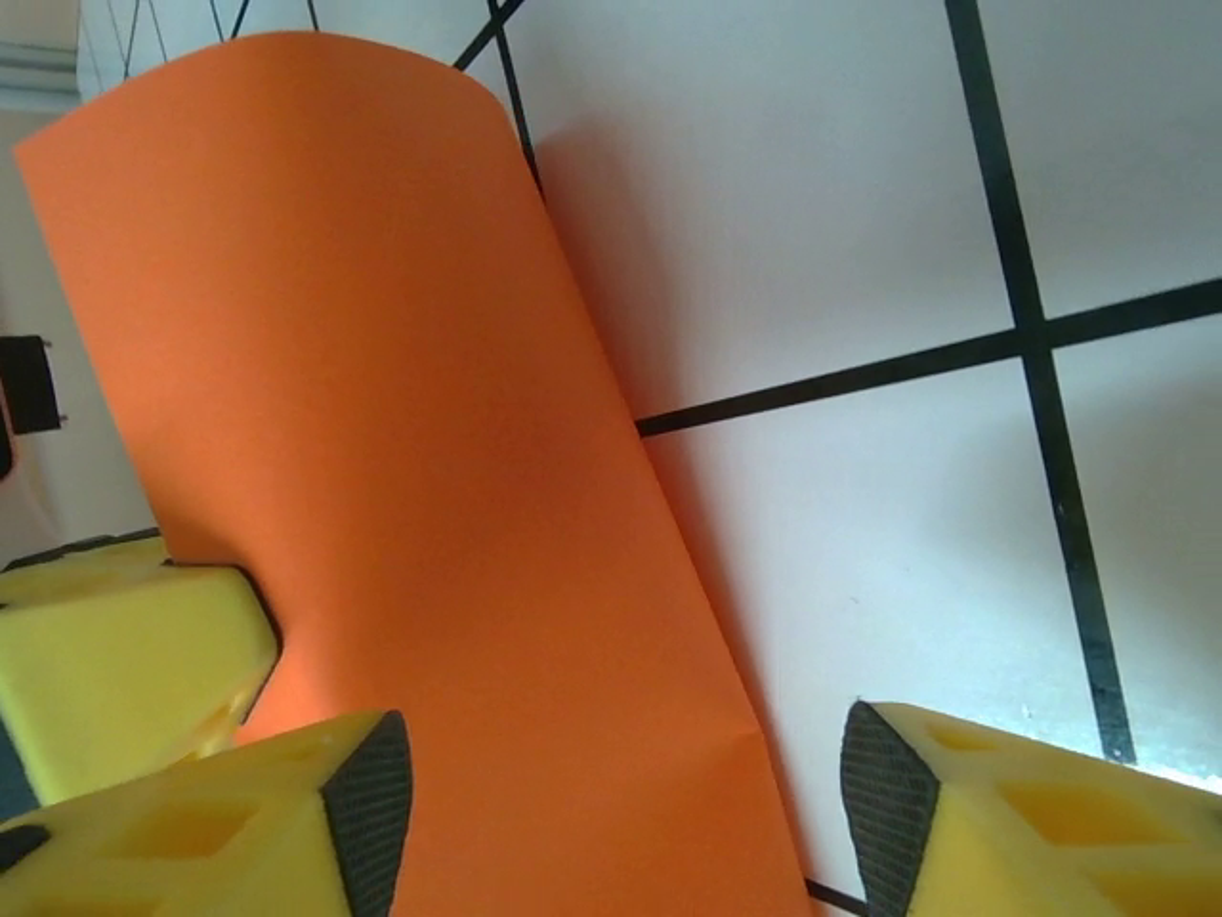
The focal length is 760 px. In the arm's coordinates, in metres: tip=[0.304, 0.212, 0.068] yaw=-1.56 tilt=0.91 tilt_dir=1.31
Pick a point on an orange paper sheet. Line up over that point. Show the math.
Orange paper sheet: pixel (363, 392)
Going straight down, the gripper lands at: (886, 613)
Error right in the picture ≈ -0.054 m
Error up in the picture ≈ 0.040 m
Picture right, in the arm's axes = (cos(yaw), sin(yaw)) = (cos(-1.56), sin(-1.56)) = (0.011, -1.000)
Picture up, in the arm's axes = (-sin(yaw), cos(yaw)) = (1.000, 0.011)
Move = error right * picture right + error up * picture up = -0.054 * (0.011, -1.000) + 0.040 * (1.000, 0.011) = (0.039, 0.054) m
New position = tip + move = (0.304, 0.212) + (0.039, 0.054) = (0.343, 0.266) m
Length of the move = sqrt(0.039^2 + 0.054^2) = 0.067 m
Lined up to begin with (within 0.02 m)? 0.067 >= 0.02, so no
